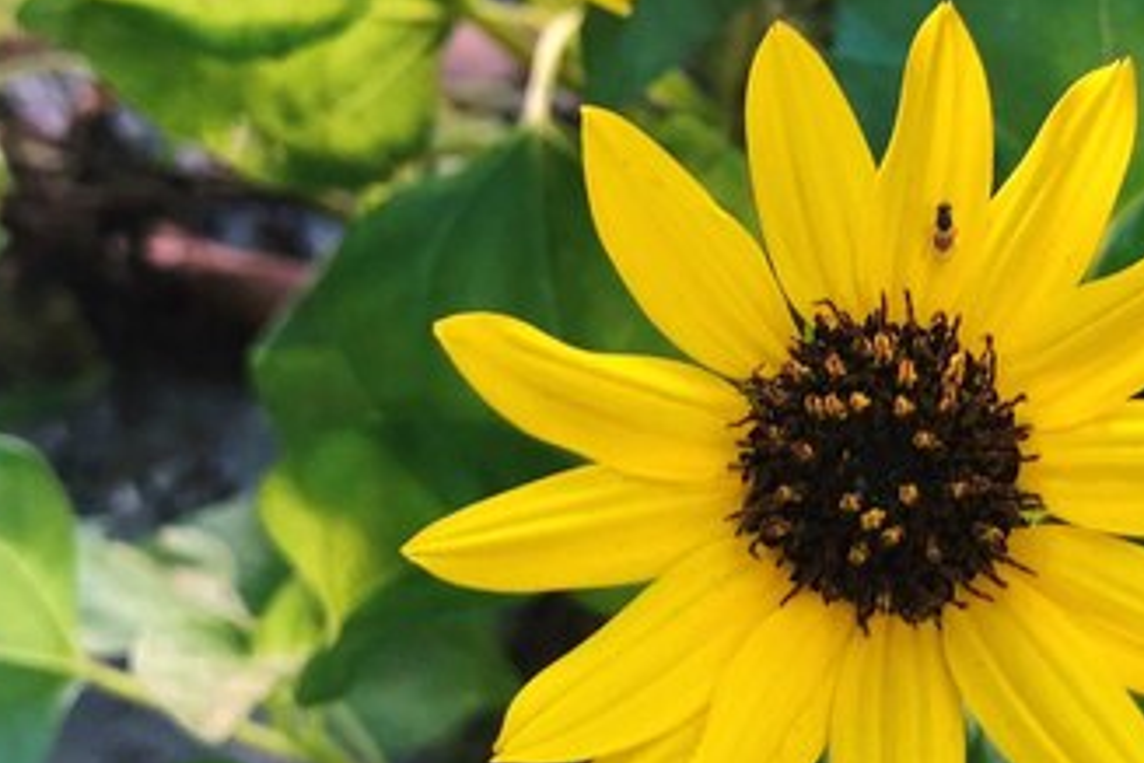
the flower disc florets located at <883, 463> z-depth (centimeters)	22.6
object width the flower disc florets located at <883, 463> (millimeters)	20
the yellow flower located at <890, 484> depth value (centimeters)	22.6
